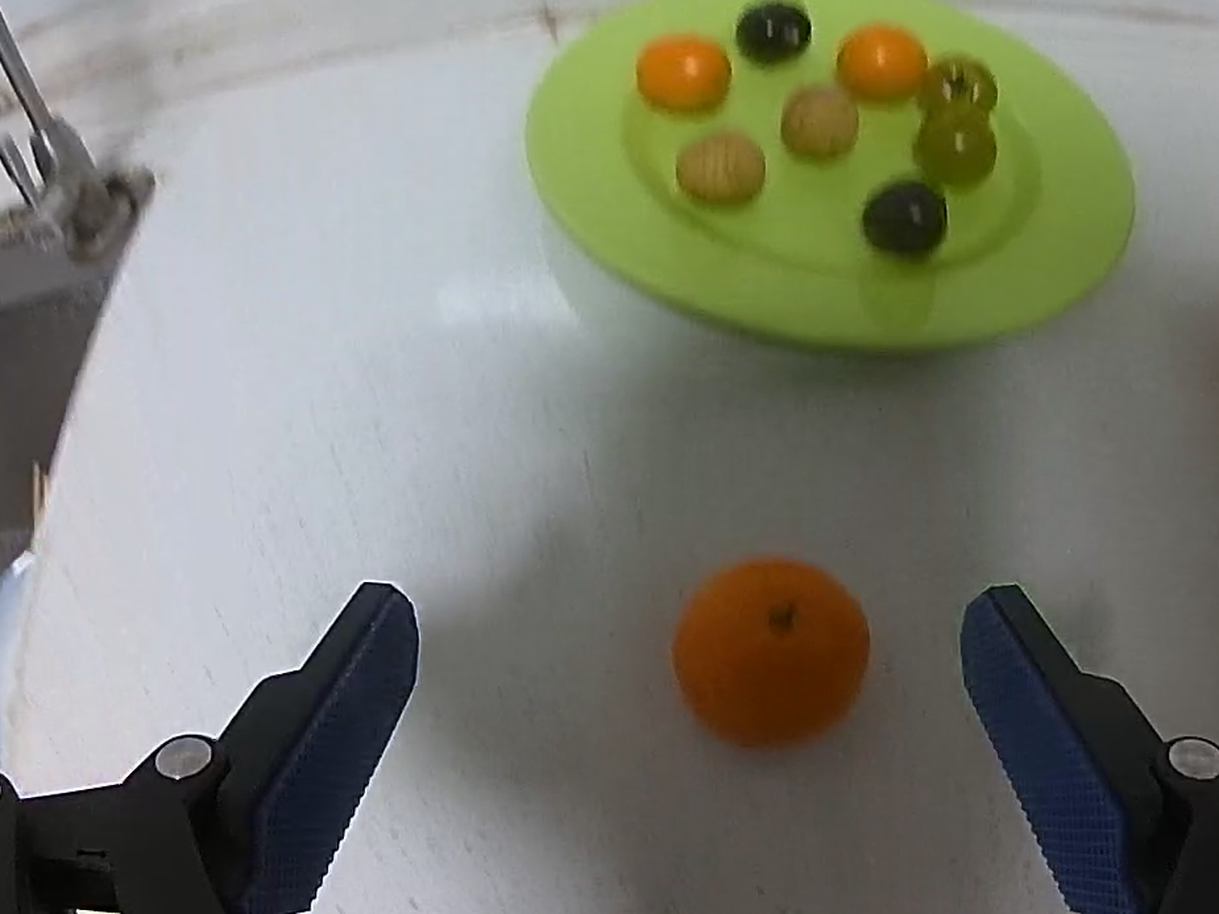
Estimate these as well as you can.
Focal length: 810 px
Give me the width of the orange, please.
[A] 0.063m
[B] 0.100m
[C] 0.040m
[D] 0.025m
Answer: C
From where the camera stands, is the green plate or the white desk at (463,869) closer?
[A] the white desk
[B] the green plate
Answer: A
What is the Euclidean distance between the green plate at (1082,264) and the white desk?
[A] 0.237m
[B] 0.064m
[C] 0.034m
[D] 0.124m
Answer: A
